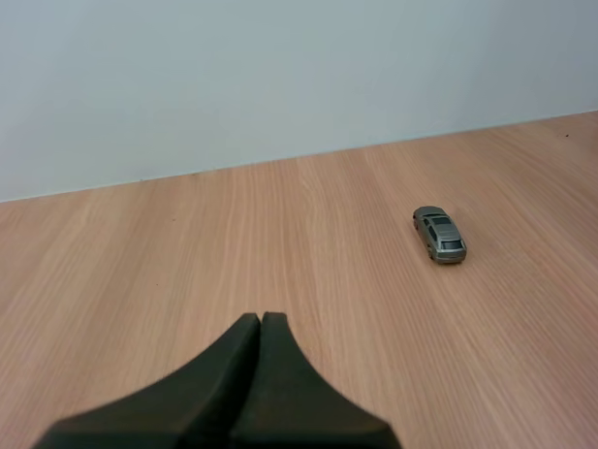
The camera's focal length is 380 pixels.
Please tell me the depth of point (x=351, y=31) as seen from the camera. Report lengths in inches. 15.8 in.
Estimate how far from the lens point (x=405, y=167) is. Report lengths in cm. 42.8 cm.
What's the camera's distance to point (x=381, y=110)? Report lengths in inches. 18.0 in.
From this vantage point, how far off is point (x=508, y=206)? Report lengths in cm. 34.5 cm.
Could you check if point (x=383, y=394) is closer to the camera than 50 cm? Yes.
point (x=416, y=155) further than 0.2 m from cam Yes.
